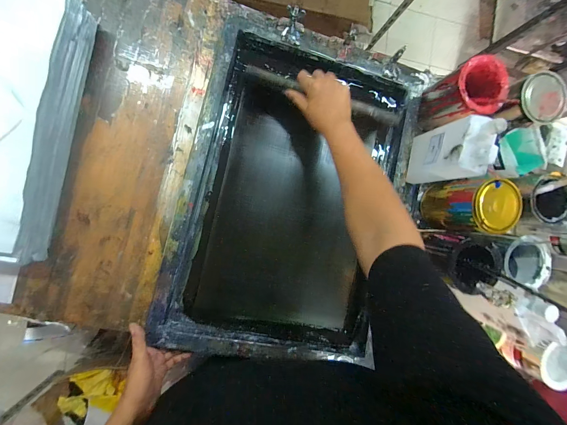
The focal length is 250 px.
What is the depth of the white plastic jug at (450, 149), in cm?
47.9
